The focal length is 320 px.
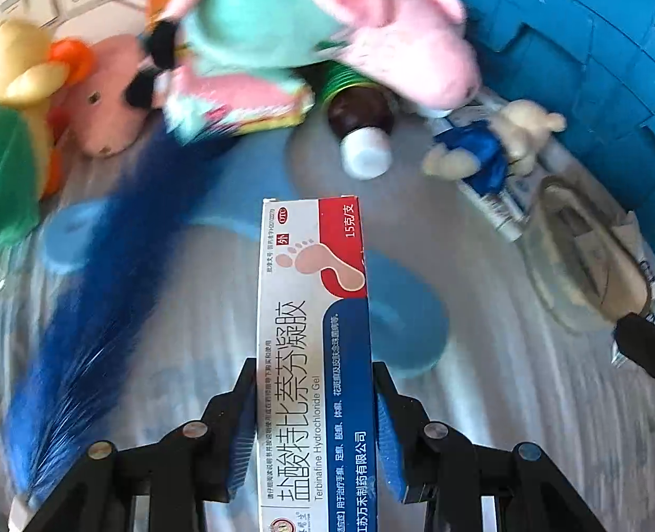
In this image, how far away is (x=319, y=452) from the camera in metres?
0.086

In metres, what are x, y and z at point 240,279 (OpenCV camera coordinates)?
(-0.046, 0.007, 0.168)

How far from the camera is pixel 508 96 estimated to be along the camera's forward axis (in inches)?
10.28

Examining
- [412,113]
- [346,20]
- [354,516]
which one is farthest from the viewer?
[412,113]

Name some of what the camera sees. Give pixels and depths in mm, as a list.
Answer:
- worktop (498,431): 139 mm
- ointment box (316,367): 98 mm

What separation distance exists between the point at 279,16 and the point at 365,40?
59 mm

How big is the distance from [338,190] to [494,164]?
11.4 centimetres

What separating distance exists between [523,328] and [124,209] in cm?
25.9

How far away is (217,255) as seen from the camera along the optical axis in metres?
0.174

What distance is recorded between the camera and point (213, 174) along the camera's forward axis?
19.8 centimetres

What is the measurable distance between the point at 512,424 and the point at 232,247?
0.185 meters

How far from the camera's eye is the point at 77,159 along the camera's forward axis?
0.686ft

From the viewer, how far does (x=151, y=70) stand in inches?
7.57

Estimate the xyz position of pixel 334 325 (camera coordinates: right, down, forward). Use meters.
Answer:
(0.002, 0.019, 0.104)

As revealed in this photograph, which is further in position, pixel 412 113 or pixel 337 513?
pixel 412 113

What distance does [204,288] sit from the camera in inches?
6.45

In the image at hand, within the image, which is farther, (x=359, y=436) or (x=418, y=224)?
(x=418, y=224)

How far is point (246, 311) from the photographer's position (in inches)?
6.31
